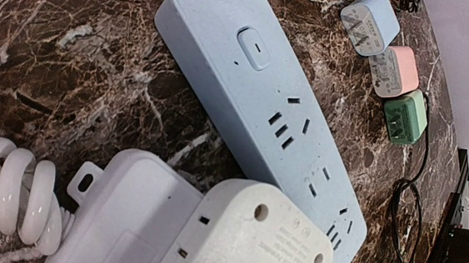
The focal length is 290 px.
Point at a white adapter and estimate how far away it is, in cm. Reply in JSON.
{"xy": [217, 24], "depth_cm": 10.0}
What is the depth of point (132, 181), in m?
0.081
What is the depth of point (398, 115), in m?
0.223
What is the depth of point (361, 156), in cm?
21.3
